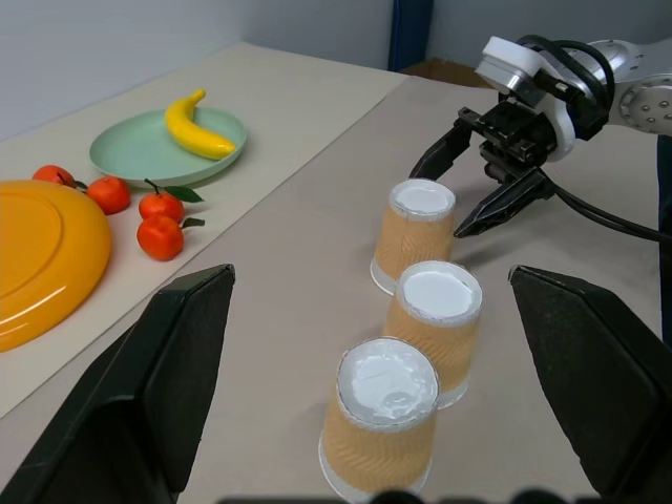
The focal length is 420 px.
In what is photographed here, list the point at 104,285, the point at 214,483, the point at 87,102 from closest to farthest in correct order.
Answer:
the point at 214,483 → the point at 104,285 → the point at 87,102

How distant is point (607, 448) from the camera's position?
0.068 meters

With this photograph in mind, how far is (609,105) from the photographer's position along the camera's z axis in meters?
0.310

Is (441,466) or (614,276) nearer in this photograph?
(441,466)

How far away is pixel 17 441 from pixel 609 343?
13.32 inches

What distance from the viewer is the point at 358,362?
21.0 cm

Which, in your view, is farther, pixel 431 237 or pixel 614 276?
pixel 614 276

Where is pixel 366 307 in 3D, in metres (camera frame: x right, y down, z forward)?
(0.026, 0.045, 0.349)

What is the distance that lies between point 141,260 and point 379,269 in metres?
0.225

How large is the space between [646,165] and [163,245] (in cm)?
57.2

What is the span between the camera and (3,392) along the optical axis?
29.1 centimetres

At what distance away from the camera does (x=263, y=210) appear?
1.478 feet

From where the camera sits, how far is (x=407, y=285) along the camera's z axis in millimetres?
256

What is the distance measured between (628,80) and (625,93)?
0.010 metres

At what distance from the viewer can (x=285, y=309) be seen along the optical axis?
348mm

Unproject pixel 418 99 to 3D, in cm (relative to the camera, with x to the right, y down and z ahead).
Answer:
(13.4, -25.3, 67.0)

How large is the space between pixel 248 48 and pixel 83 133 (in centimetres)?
43.8

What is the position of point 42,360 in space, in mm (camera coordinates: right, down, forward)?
(-223, 81, 310)

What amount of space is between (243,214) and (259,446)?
252mm

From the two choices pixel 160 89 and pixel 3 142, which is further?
pixel 160 89

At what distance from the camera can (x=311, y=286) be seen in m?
0.367

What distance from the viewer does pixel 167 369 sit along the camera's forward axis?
0.065m

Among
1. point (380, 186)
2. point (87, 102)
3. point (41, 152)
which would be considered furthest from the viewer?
point (87, 102)
